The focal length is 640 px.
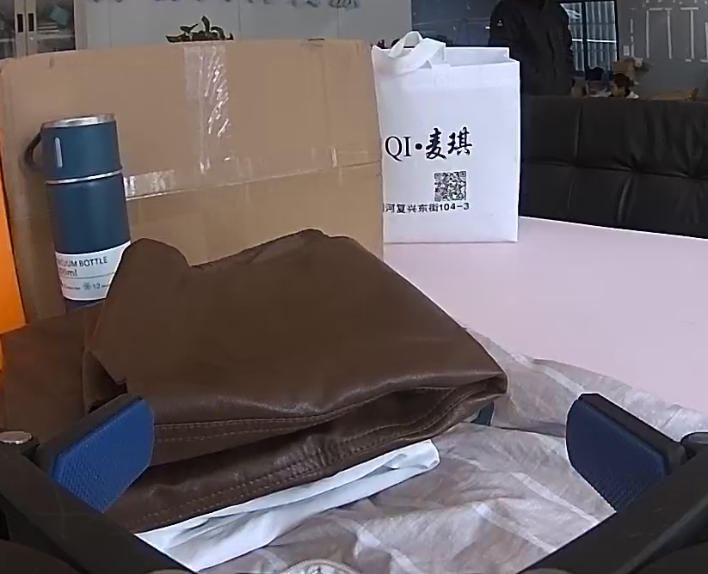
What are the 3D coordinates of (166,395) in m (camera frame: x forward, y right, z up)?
(0.251, -0.076, -0.045)

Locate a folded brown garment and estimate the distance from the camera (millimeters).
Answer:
(283, 354), 302 millimeters

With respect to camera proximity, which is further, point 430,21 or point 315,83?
point 430,21

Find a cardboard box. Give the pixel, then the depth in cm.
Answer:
(223, 139), 60.2 cm

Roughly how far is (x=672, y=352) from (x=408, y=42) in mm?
514

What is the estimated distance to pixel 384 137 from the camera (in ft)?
2.628

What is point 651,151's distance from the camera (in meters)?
1.604

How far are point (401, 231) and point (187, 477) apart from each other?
0.628 m

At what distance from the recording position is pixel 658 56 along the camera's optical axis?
18.842ft

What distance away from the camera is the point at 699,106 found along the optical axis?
4.912ft

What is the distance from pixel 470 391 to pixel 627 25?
6.716 metres

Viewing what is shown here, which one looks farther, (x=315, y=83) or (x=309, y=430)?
(x=315, y=83)

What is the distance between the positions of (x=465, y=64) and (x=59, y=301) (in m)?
0.545

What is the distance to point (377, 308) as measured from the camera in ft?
1.150

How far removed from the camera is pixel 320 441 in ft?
0.970

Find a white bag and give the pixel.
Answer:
(451,152)

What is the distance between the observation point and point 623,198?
1672 mm

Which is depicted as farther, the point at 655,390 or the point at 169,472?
the point at 655,390

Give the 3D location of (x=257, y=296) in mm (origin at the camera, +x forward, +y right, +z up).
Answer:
(375, -57, -6)

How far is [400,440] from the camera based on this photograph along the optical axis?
0.304 metres

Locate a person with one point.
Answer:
[532, 27]
